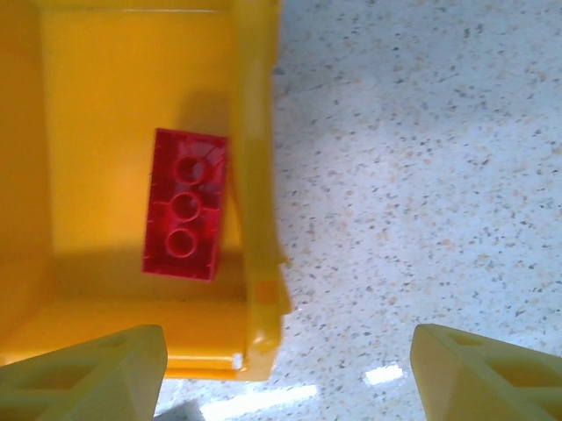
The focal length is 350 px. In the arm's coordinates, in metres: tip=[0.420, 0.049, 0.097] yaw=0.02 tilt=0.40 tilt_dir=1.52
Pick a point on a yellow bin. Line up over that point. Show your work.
Yellow bin: at (98, 74)
Going straight down, the gripper lands at: (285, 320)
Error right in the picture ≈ -0.086 m
Error up in the picture ≈ 0.098 m
Picture right, in the arm's axes = (cos(yaw), sin(yaw)) = (cos(0.02), sin(0.02)) = (1.000, 0.020)
Picture up, in the arm's axes = (-sin(yaw), cos(yaw)) = (-0.020, 1.000)
Move = error right × picture right + error up × picture up = -0.086 × (1.000, 0.020) + 0.098 × (-0.020, 1.000) = (-0.088, 0.096) m
Goal = tip + move = (0.420, 0.049) + (-0.088, 0.096) = (0.332, 0.145) m
Distance to move = √((-0.088)² + 0.096²) = 0.130 m
Lined up to begin with (within 0.02 m)? 0.130 ≥ 0.02, so no
